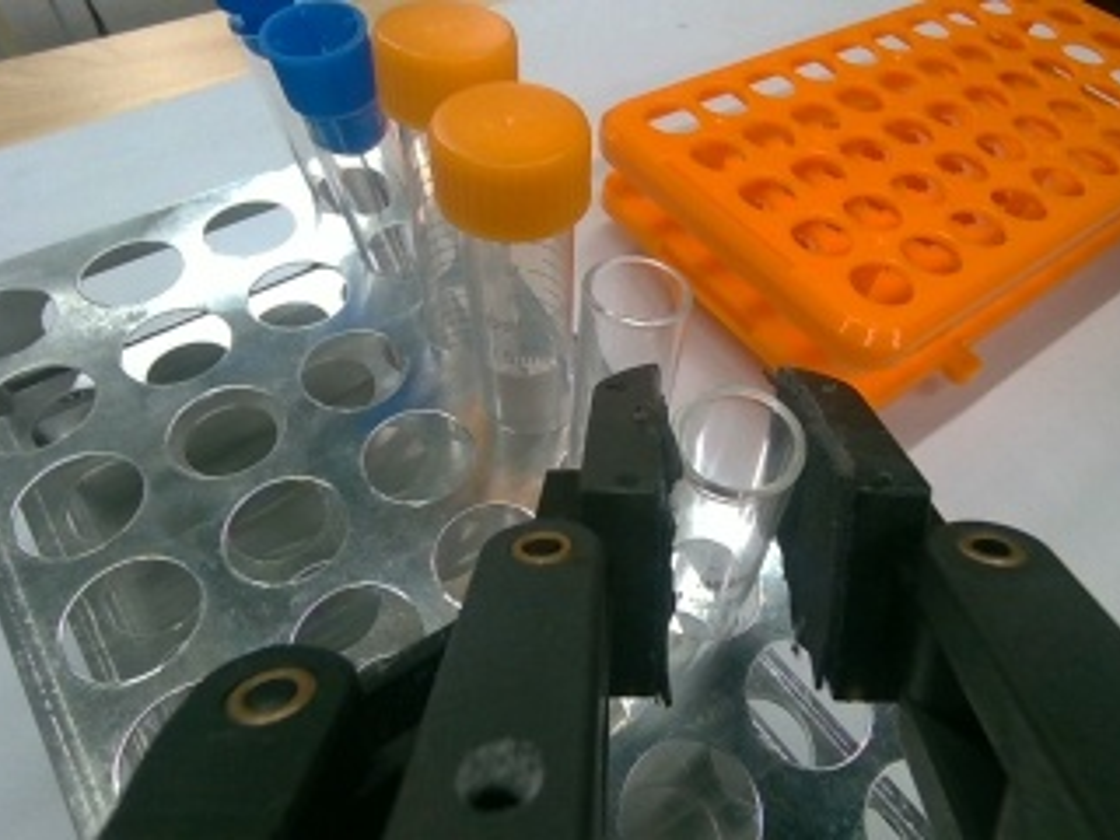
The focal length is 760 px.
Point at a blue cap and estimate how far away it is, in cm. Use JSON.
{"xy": [323, 92], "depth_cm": 11.6}
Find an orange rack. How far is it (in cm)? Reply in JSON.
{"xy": [890, 173], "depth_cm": 23.8}
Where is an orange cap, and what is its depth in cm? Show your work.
Position in the image: (442, 43)
Endpoints: (379, 69), (515, 53)
Size in pixels = sqrt((515 - 379)^2 + (69 - 53)^2) = 137 px
True size ≈ 2.0 cm
Depth = focal length * true size / size in pixels = 760 * 2.0 / 137 = 11.1 cm
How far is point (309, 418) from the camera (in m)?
0.131
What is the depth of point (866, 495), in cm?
7.8
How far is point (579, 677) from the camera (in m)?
0.058
